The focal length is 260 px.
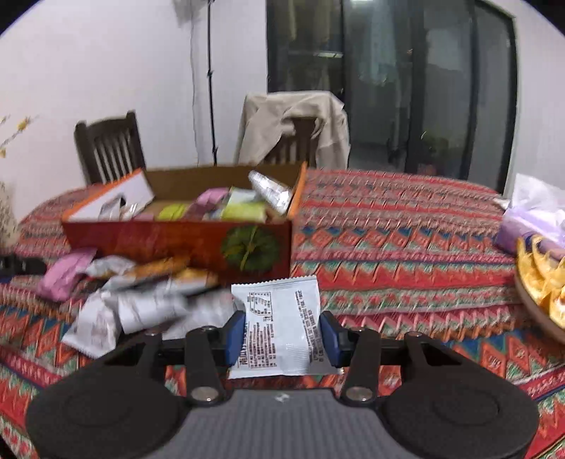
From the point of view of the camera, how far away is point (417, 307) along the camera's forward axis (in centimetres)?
23.1

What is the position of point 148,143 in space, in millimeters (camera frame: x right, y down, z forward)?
(-714, -588, 1169)

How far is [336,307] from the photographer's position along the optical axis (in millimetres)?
238

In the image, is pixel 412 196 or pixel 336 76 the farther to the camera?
pixel 336 76

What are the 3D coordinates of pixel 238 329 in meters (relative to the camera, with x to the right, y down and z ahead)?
(-0.020, 0.034, 0.114)

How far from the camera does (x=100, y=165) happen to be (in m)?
0.80

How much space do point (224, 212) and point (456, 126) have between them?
2365mm

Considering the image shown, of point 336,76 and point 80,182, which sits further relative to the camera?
point 336,76

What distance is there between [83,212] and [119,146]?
2.740 feet

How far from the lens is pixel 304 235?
1.159ft

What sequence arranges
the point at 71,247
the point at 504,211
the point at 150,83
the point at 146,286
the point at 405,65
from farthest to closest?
the point at 405,65 > the point at 150,83 > the point at 504,211 > the point at 71,247 > the point at 146,286

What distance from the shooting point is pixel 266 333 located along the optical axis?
123 mm

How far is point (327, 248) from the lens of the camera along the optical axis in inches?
12.75

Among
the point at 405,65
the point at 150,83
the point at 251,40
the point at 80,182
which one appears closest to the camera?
the point at 80,182

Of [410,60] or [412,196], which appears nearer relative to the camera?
[412,196]

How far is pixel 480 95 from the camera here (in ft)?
4.91

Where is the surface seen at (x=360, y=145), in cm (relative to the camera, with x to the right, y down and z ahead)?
(66.6, -95.6, 208.2)

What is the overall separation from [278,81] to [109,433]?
6.993 ft

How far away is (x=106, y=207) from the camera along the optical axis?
1.185 feet

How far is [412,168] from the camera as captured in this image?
1.92m

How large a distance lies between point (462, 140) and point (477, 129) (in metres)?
0.23

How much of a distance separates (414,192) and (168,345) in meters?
0.57

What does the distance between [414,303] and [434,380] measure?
0.666 ft
